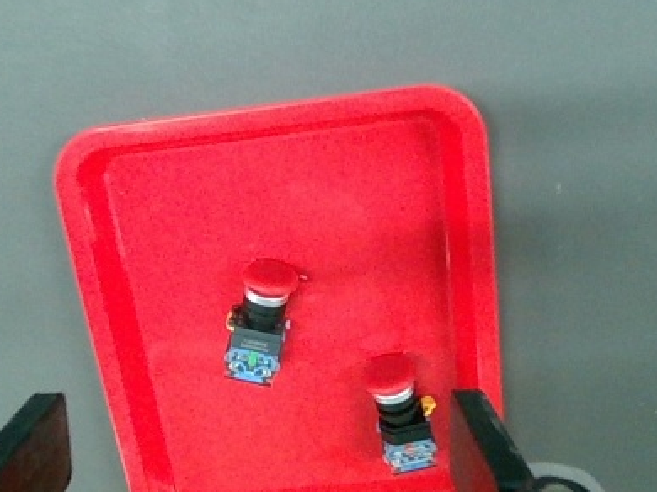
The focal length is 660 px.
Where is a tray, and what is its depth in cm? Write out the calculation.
Location: (113, 280)
Endpoints: (96, 358), (497, 308)
Apparent span = √((497 − 96)² + (358 − 308)²) = 404 px
True span ≈ 26.6 cm
Depth = focal length × true span / apparent span = 660 × 26.6 / 404 = 43.5 cm
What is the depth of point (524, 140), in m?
0.41
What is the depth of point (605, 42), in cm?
39.7
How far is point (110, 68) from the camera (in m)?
0.41
